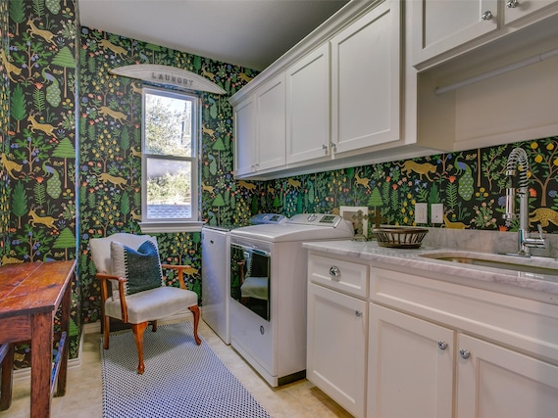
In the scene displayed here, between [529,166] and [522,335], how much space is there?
89cm

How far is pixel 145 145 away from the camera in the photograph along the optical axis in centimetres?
308

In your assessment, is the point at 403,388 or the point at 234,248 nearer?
the point at 403,388

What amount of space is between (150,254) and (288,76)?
1825mm

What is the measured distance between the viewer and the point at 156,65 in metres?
3.05

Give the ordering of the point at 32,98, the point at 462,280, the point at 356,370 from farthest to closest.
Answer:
the point at 32,98, the point at 356,370, the point at 462,280

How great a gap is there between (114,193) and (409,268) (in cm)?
266

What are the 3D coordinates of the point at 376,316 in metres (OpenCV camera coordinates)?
(0.45, 0.50, 1.45)

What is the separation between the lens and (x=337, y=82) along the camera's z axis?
6.57 feet

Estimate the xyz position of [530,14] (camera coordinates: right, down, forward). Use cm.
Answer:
(89, -70, 113)

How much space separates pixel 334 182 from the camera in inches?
103

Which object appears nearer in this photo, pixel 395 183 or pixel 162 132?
pixel 395 183

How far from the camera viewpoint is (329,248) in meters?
1.71

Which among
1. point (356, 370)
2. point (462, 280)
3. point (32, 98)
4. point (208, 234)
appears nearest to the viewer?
point (462, 280)

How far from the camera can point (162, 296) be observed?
7.64 feet

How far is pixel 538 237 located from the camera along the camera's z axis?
1.42 meters

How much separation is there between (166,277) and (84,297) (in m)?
0.72

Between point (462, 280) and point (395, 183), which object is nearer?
point (462, 280)

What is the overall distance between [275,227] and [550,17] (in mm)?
1833

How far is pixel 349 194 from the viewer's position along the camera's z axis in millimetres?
2468

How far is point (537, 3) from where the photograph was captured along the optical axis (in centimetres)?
110

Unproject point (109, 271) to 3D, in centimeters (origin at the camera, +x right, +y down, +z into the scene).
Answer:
(-139, 51, 250)

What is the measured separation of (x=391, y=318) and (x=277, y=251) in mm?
813
